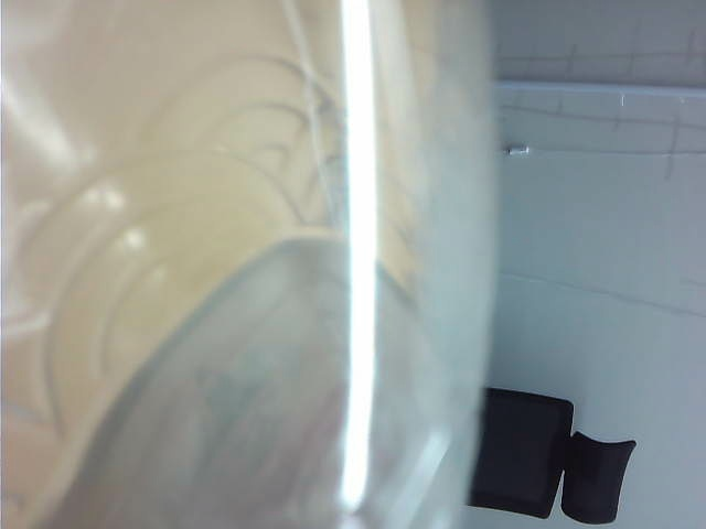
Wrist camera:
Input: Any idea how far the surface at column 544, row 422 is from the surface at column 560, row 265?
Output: roughly 0.51 m
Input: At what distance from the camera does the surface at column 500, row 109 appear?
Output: roughly 1.63 m
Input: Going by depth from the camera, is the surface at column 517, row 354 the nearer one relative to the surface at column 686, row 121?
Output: no
